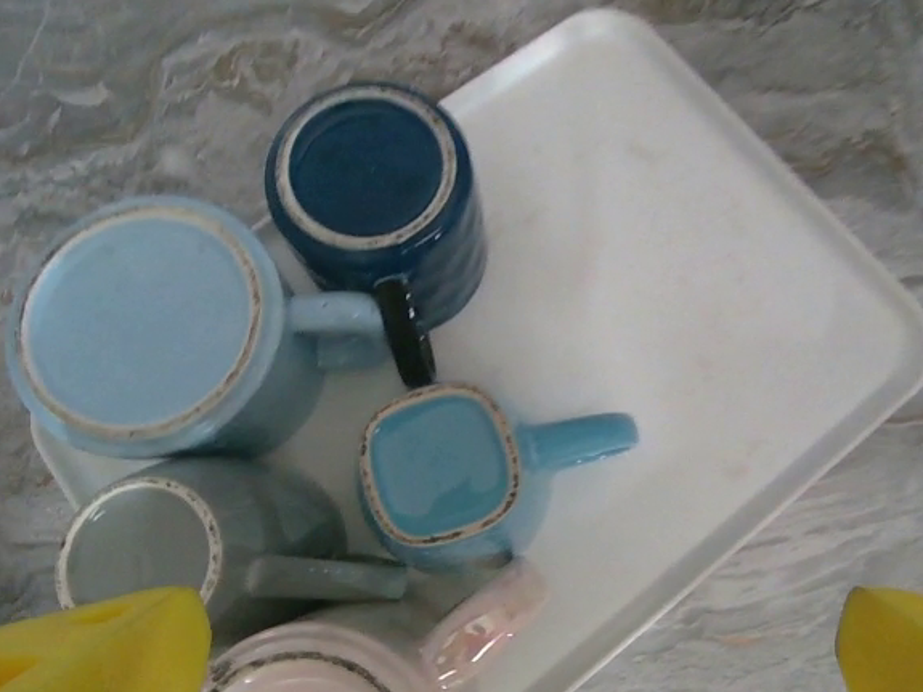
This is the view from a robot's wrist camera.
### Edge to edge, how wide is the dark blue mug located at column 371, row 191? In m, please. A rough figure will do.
0.11

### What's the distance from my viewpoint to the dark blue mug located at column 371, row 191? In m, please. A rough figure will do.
0.24

